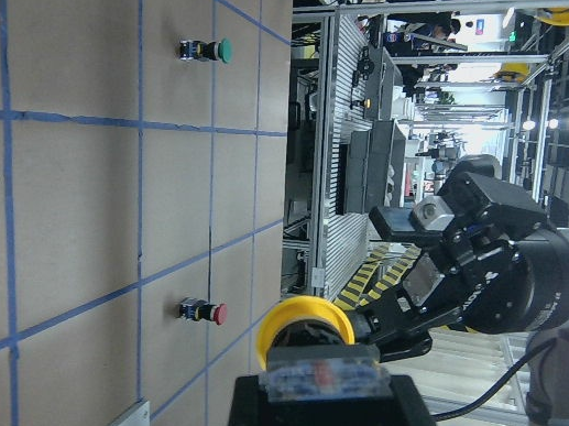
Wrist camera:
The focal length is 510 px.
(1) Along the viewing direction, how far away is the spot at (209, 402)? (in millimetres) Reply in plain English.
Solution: The camera sees the spot at (209, 402) at a depth of 1055 mm.
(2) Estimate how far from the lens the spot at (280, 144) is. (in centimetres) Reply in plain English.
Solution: The spot at (280, 144) sits 135.7 cm from the camera.
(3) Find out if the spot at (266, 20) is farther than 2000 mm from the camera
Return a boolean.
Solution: False
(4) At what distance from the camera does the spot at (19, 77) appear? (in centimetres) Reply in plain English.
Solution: The camera sees the spot at (19, 77) at a depth of 53.0 cm.
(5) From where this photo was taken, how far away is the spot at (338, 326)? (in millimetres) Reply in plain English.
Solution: The distance from the camera to the spot at (338, 326) is 195 mm.
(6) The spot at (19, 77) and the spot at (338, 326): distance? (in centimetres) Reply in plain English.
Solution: The real-world distance between the spot at (19, 77) and the spot at (338, 326) is approximately 48.3 cm.
